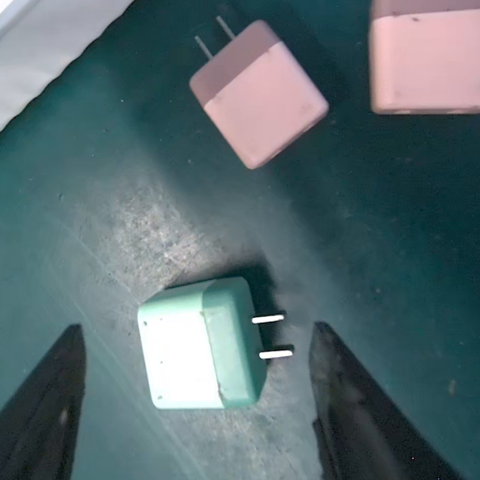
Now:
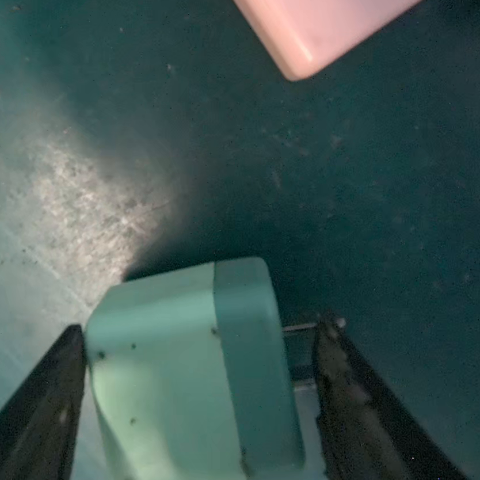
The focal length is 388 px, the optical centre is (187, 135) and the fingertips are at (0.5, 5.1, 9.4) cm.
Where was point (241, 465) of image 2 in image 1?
[218, 394]
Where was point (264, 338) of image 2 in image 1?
[230, 318]
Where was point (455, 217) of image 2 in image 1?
[366, 250]
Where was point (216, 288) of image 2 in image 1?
[206, 289]
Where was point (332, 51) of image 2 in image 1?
[264, 155]
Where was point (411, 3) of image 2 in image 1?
[301, 128]
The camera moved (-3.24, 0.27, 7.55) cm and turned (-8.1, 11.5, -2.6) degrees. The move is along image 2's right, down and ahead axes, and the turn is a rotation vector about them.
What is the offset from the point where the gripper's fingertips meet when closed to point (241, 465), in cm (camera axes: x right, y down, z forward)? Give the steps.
Same point in image 1: (218, 394)
Lens distortion: small
Corrected for the turn = (218, 394) rotated by (8.1, -11.5, 2.6) degrees = (131, 322)
Shift in y = 322 - 465 = -143 px
Pixels from centre = 322 - 135 = 187 px
Depth = (focal length × move down - pixels from centre × move ahead) / shift = (388 × 0.27 - 187 × 7.55) / (-143) = (104.76 - 1411.85) / (-143) = -1307.09 / (-143) = 9.1 cm
Right of the camera ≈ 1.3 cm
Down from the camera ≈ 7.2 cm
Offset = (right, down, depth) - fingertips = (1.3, 7.2, 9.1) - (0.5, 5.1, 9.4) = (0.8, 2.1, -0.3) cm
Between the fingers? maybe
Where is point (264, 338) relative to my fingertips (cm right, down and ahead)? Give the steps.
Same point in image 1: (230, 318)
Lens distortion: small
Corrected for the turn = (230, 318) rotated by (8.1, -11.5, 2.6) degrees = (145, 255)
Shift in x = 145 - 264 = -119 px
Pixels from centre = 145 - 187 = -42 px
Depth = (focal length × move right - pixels from centre × move ahead) / shift = (388 × (-3.24) - (-42) × 7.55) / (-119) = (-1257.12 - (-317.1)) / (-119) = -940.02 / (-119) = 7.9 cm
Right of the camera ≈ 1.6 cm
Down from the camera ≈ 3.9 cm
Offset = (right, down, depth) - fingertips = (1.6, 3.9, 7.9) - (0.5, 5.1, 9.4) = (1.1, -1.2, -1.5) cm
Between the fingers? maybe
